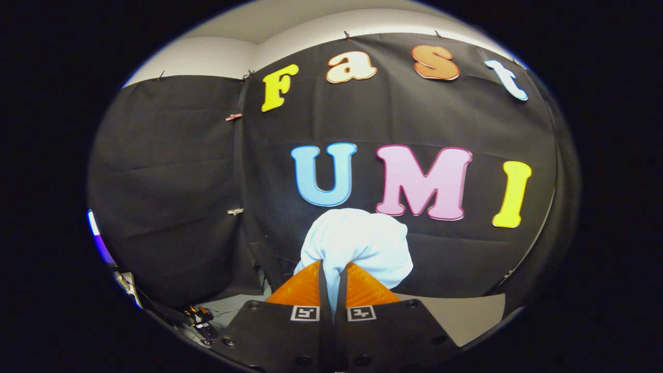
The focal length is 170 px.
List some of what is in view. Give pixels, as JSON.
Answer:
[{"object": "table", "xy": [466, 316]}, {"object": "clothes", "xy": [362, 243]}]

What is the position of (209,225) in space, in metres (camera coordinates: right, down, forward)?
(-0.776, 0.220, 0.805)

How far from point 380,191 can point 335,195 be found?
19.3 cm

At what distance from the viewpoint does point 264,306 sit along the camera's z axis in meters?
0.063

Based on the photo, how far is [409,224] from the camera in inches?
23.81

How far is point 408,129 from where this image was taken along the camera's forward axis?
0.528m

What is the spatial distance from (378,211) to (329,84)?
0.676m

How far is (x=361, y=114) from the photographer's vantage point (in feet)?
1.938

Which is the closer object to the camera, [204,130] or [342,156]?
[342,156]

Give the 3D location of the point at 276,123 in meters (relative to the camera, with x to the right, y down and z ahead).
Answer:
(-0.314, -0.425, 0.786)

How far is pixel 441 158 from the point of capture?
1.641ft

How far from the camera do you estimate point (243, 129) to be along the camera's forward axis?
0.922 meters

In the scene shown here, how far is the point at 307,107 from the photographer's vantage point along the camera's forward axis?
68.7cm

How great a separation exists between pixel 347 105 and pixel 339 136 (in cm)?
15.8

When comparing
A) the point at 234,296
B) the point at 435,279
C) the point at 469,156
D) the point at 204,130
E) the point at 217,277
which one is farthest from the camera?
the point at 234,296

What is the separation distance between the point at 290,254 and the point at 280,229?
0.638ft

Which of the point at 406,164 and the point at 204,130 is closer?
the point at 406,164

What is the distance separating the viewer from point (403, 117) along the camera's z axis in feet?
1.720
